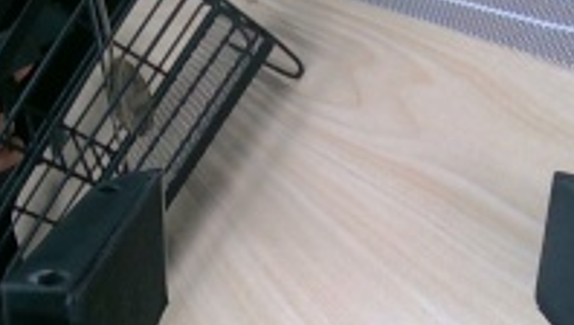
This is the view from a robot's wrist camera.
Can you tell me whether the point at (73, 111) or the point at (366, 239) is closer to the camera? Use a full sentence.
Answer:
When the point at (73, 111) and the point at (366, 239) are compared by distance to the camera, the closer is the point at (366, 239).
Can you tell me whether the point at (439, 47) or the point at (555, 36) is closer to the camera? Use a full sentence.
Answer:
When the point at (439, 47) and the point at (555, 36) are compared by distance to the camera, the closer is the point at (555, 36).
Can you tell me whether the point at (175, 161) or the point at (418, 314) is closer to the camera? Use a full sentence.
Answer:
When the point at (175, 161) and the point at (418, 314) are compared by distance to the camera, the closer is the point at (418, 314).
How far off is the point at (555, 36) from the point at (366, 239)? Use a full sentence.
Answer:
Taking depth into account, the point at (366, 239) and the point at (555, 36) are 10.2 cm apart.
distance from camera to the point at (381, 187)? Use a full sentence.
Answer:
The distance between the lens and the point at (381, 187) is 25.4 cm.
